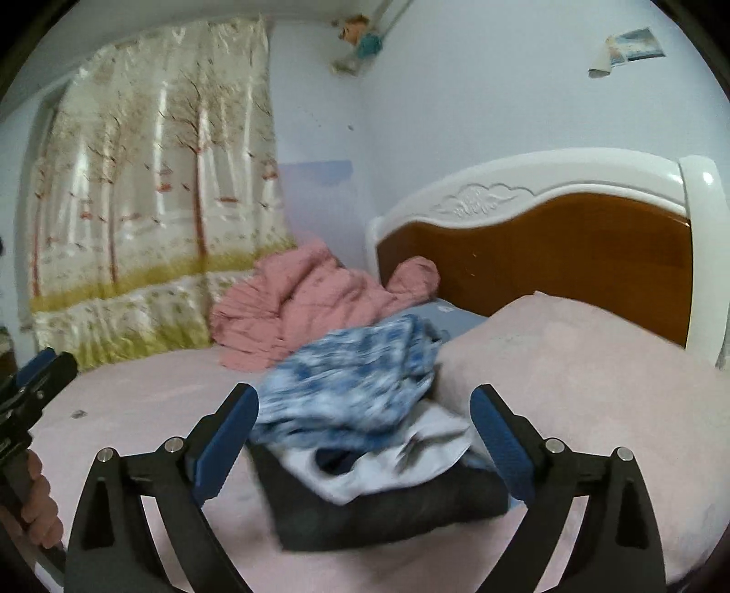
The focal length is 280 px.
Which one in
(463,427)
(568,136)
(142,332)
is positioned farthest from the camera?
(142,332)

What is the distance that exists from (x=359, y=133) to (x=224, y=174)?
0.761 meters

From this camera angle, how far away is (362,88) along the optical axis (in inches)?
49.22

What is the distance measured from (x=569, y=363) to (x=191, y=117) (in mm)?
1617

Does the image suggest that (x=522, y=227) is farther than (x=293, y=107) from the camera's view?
No

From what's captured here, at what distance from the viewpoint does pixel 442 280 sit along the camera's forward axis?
95.0 cm

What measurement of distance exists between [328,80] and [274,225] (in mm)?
960

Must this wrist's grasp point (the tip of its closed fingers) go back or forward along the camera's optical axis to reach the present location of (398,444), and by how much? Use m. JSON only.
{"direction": "forward", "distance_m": 0.111}

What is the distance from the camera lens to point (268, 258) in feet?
3.394

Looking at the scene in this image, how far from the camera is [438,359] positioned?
431mm

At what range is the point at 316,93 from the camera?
121.5cm

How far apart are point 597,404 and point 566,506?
0.948 ft

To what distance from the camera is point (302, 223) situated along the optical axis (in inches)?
50.72

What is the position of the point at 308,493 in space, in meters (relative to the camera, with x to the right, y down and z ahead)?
(-0.063, 0.206, 0.258)

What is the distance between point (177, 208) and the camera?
0.959 meters

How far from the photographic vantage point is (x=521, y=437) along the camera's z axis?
0.236 ft

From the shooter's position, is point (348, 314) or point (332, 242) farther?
point (332, 242)

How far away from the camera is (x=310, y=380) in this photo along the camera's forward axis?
11.51 inches

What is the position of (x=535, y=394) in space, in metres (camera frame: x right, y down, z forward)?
(0.208, 0.106, 0.286)

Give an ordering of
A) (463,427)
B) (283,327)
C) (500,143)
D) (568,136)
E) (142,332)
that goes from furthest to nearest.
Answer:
(142,332) → (283,327) → (500,143) → (568,136) → (463,427)

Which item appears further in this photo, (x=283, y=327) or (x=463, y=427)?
(x=283, y=327)

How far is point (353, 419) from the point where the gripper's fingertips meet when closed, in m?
0.120

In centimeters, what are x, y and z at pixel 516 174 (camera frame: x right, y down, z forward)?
(40.3, -35.8, 61.0)

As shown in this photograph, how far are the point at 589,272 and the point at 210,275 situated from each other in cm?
135.7

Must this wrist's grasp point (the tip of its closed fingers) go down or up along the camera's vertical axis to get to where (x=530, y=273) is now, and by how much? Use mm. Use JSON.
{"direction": "up", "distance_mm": 126}

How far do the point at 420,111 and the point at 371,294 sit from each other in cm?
78.1

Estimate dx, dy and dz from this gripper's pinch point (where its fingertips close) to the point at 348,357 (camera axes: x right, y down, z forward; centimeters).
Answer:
(-2.0, 2.1, 19.4)
